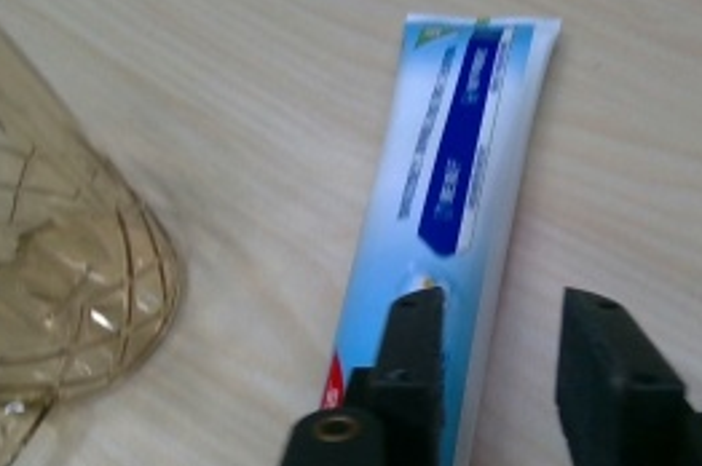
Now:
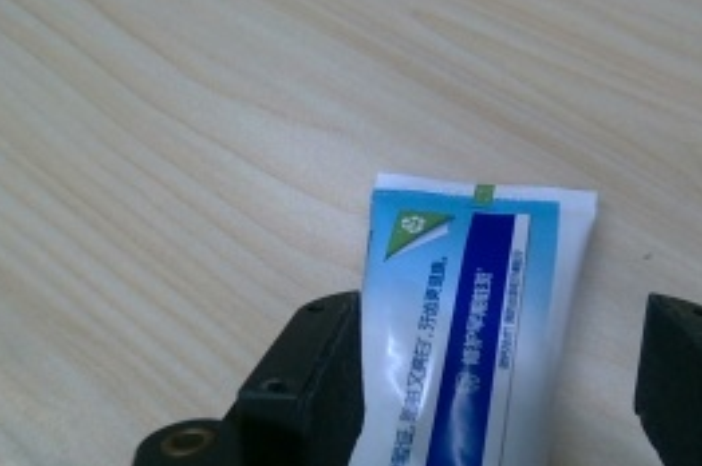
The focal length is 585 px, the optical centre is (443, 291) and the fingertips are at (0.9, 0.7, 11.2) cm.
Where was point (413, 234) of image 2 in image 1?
[433, 36]
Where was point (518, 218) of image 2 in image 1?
[504, 32]
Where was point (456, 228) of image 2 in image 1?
[461, 37]
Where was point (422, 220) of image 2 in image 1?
[439, 29]
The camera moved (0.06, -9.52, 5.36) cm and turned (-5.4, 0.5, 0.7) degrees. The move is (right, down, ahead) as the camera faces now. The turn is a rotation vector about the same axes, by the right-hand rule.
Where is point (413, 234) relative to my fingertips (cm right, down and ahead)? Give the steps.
In image 1: (433, 36)
Lens distortion: small
Corrected for the turn = (433, 36) rotated by (5.4, -0.5, -0.7) degrees = (424, -33)
Shift in y = -33 − 234 = -267 px
Pixels from centre = -33 − 291 = -324 px
Depth = (focal length × move down − pixels from centre × move ahead) / shift = (585 × (-9.52) − (-324) × 5.36) / (-267) = (-5569.2 − (-1736.64)) / (-267) = -3832.56 / (-267) = 14.4 cm
Right of the camera = (x − centre x) × depth / focal length = (413 − 443) × 14.4 / 585 = -0.7 cm
Down from the camera = (y − centre y) × depth / focal length = (234 − 291) × 14.4 / 585 = -1.4 cm
Offset = (right, down, depth) − fingertips = (-0.7, -1.4, 14.4) − (0.9, 0.7, 11.2) = (-1.6, -2.1, 3.2) cm
Between the fingers? no
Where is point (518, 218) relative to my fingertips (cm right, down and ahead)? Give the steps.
In image 1: (504, 32)
Lens distortion: small
Corrected for the turn = (504, 32) rotated by (5.4, -0.5, -0.7) degrees = (498, -38)
Shift in y = -38 − 218 = -256 px
Pixels from centre = -38 − 291 = -329 px
Depth = (focal length × move down − pixels from centre × move ahead) / shift = (585 × (-9.52) − (-329) × 5.36) / (-256) = (-5569.2 − (-1763.44)) / (-256) = -3805.76 / (-256) = 14.9 cm
Right of the camera = (x − centre x) × depth / focal length = (518 − 443) × 14.9 / 585 = 1.9 cm
Down from the camera = (y − centre y) × depth / focal length = (218 − 291) × 14.9 / 585 = -1.9 cm
Offset = (right, down, depth) − fingertips = (1.9, -1.9, 14.9) − (0.9, 0.7, 11.2) = (1.0, -2.6, 3.7) cm
Between the fingers? no
